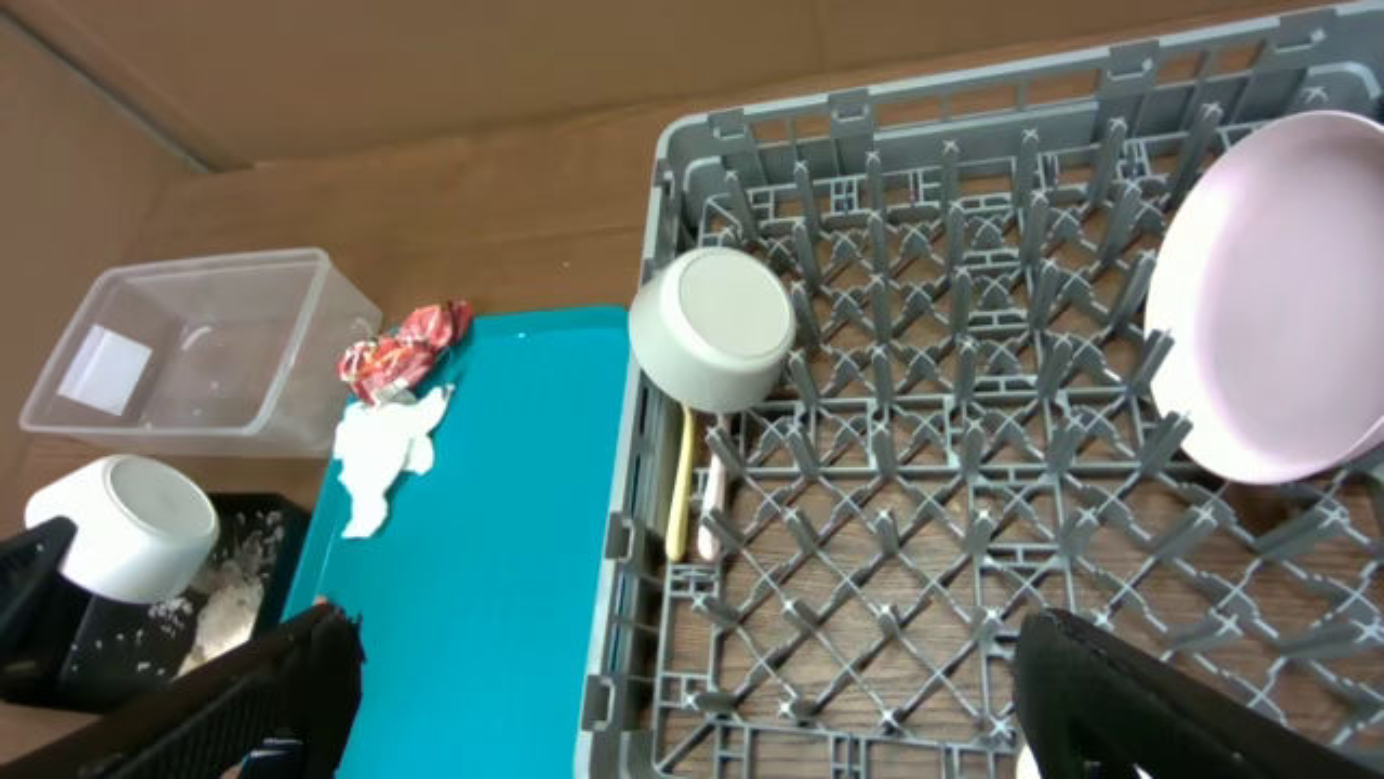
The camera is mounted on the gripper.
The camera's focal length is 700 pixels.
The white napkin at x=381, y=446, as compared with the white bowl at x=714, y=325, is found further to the left in the image.
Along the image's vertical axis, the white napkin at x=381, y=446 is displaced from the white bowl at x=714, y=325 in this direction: down.
